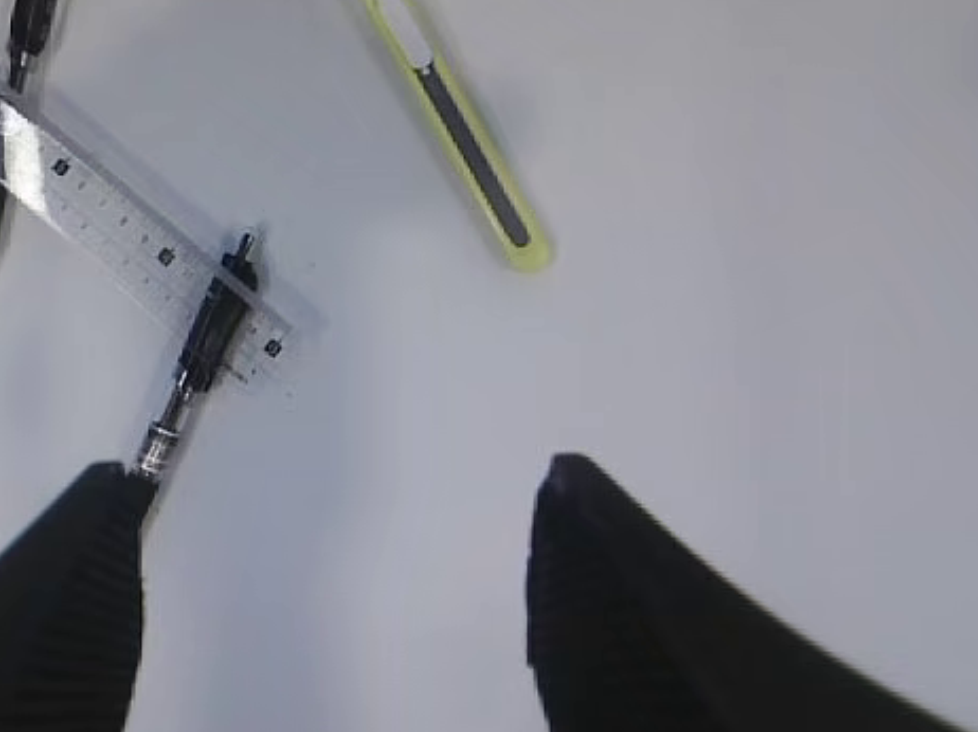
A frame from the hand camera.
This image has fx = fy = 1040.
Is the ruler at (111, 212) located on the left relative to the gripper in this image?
Yep
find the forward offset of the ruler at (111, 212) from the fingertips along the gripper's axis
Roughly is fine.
10 inches
